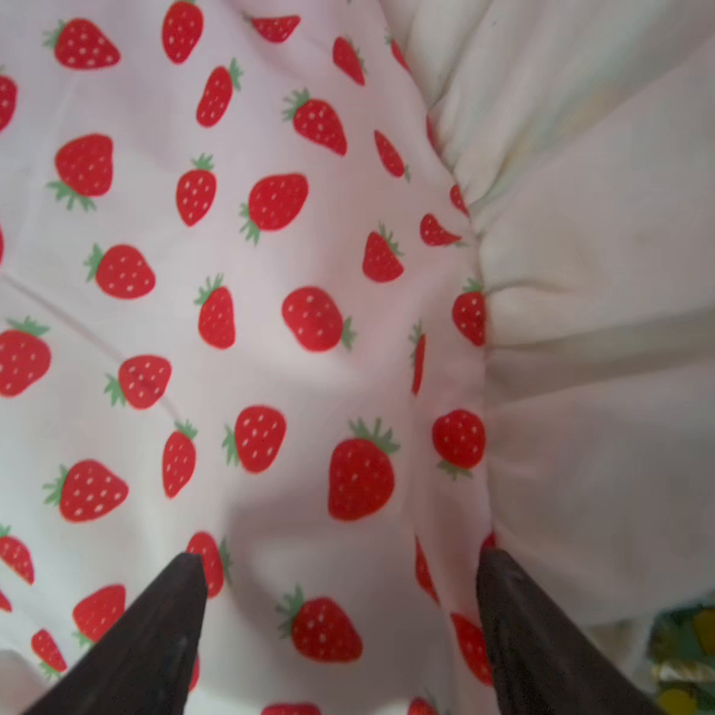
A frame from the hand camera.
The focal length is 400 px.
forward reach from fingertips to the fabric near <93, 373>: 0.042 meters
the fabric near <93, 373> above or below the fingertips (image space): above
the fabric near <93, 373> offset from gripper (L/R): 0.075 meters left
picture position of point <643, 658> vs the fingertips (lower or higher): lower
